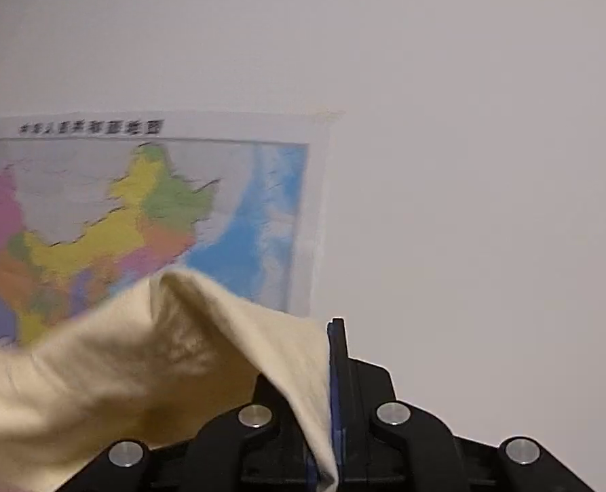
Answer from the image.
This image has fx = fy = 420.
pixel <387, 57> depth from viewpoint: 24.4 inches.
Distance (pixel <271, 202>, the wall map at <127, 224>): 11.1 inches.
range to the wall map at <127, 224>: 28.2 inches.
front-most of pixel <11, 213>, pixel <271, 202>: Pixel <271, 202>.
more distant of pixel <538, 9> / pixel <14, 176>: Pixel <14, 176>.
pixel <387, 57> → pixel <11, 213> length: 33.8 inches.
